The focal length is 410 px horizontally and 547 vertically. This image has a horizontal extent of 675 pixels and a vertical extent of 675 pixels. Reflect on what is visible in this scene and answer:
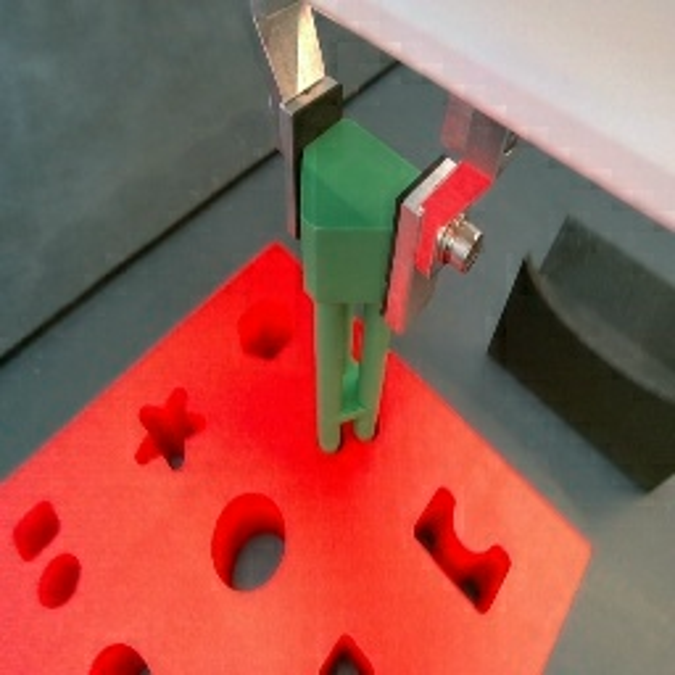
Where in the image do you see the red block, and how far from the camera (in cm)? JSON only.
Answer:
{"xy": [185, 541], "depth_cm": 19.4}

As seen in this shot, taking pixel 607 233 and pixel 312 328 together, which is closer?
pixel 312 328

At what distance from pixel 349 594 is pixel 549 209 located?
0.319 meters

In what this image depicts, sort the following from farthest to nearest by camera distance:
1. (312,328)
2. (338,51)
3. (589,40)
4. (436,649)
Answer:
(338,51), (312,328), (436,649), (589,40)

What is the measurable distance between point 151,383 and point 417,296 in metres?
0.168

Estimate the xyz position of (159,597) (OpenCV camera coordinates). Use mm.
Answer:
(-76, 86, 184)

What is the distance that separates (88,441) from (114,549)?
0.050 meters

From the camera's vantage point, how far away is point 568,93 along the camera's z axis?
6.1cm

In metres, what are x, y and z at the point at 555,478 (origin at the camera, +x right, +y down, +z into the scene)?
(0.142, 0.065, 0.257)

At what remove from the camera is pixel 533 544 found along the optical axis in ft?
0.630

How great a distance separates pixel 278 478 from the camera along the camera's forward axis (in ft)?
0.683

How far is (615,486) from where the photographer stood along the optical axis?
0.835 feet

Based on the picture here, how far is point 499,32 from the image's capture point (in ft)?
0.214

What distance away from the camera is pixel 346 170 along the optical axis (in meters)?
0.128

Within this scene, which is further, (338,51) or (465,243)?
(338,51)

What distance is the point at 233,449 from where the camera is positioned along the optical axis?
8.49 inches

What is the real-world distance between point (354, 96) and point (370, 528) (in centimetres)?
37.7

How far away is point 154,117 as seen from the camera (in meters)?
0.345
